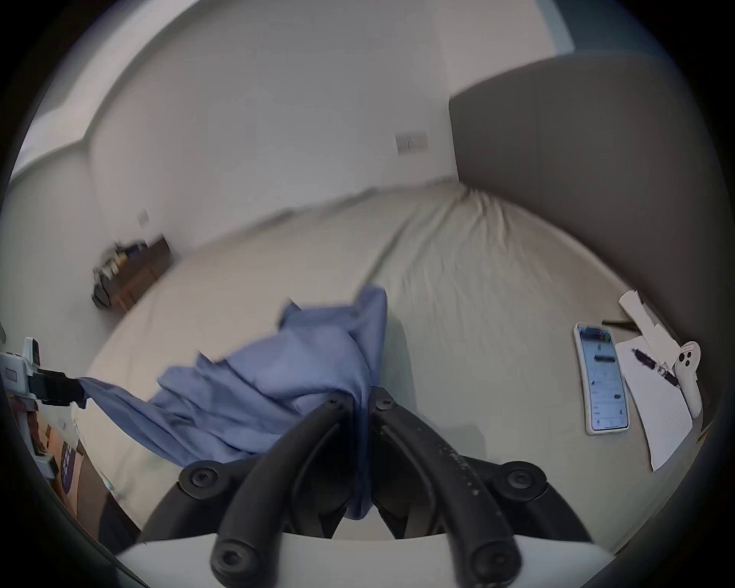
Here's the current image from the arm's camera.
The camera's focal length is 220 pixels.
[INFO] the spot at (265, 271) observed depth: 603 mm
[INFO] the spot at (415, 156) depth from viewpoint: 1066 mm
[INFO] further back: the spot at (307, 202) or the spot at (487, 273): the spot at (307, 202)
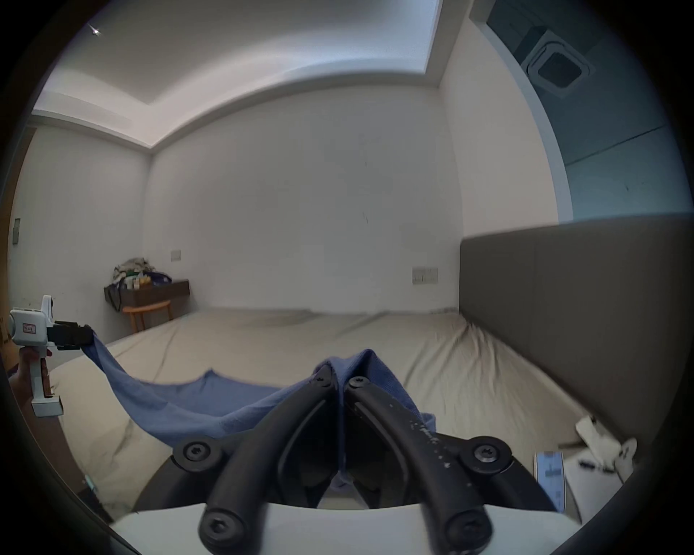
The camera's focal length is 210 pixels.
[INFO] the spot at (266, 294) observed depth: 1463 mm
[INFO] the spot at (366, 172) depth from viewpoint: 1286 mm
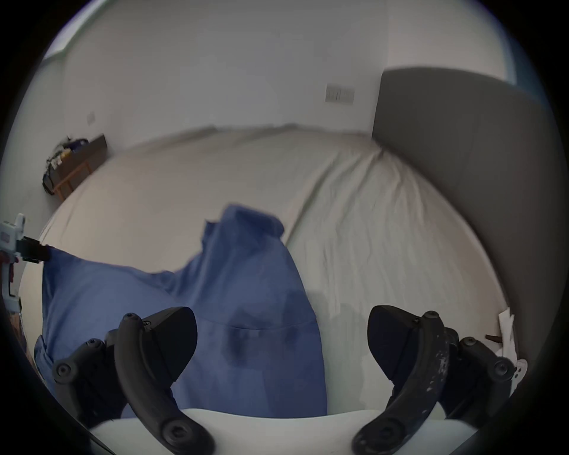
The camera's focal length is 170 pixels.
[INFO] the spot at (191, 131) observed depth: 866 mm
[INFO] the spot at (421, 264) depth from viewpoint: 230 mm
